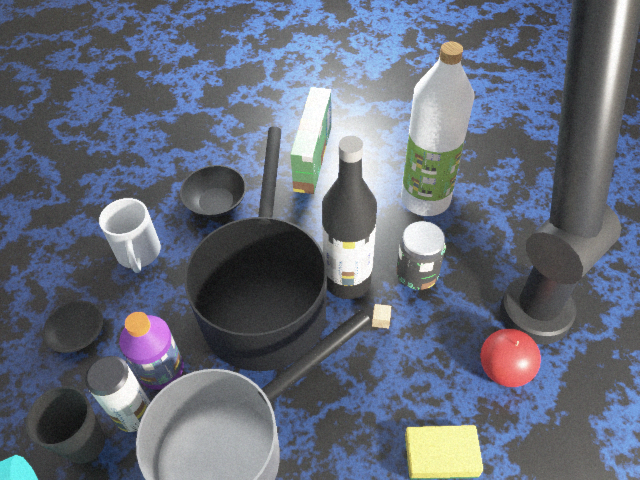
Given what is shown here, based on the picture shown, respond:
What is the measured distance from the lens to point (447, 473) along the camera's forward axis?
0.791 meters

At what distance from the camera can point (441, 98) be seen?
2.886 feet

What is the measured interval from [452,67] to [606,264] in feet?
1.384

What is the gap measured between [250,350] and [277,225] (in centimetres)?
19.7

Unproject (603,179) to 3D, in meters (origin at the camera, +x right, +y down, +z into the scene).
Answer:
(0.318, -0.068, 0.697)

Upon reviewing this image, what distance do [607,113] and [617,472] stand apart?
1.566 feet

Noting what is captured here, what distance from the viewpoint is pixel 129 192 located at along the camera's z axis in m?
1.121

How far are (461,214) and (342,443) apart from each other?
1.474 ft

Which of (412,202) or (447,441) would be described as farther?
(412,202)

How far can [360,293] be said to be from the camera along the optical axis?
3.194ft

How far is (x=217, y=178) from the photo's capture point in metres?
1.117

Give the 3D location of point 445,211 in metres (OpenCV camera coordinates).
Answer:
(0.218, -0.049, 1.079)

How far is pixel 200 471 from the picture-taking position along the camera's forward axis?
0.820m

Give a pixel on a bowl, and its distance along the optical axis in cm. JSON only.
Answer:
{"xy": [73, 326], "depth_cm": 95.4}

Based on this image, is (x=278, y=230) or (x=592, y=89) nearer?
(x=592, y=89)

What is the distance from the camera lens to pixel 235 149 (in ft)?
3.873

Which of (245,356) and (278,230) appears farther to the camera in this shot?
(278,230)

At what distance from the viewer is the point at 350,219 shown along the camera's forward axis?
32.40 inches
